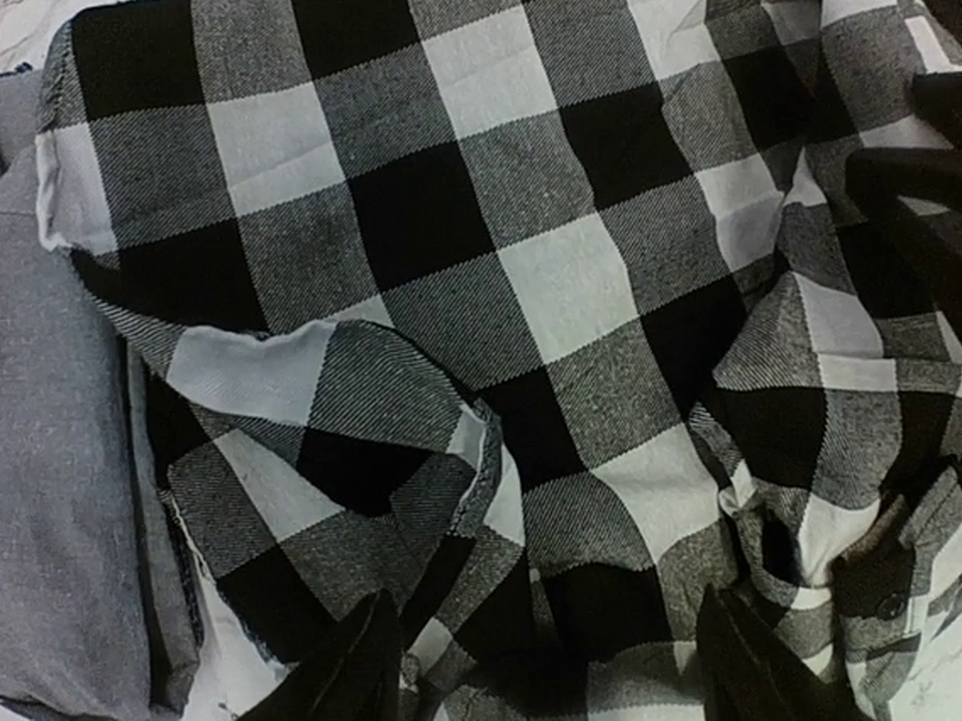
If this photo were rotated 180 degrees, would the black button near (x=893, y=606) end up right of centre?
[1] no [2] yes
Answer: [1] no
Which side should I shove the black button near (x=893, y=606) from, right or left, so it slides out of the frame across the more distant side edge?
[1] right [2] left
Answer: [1] right
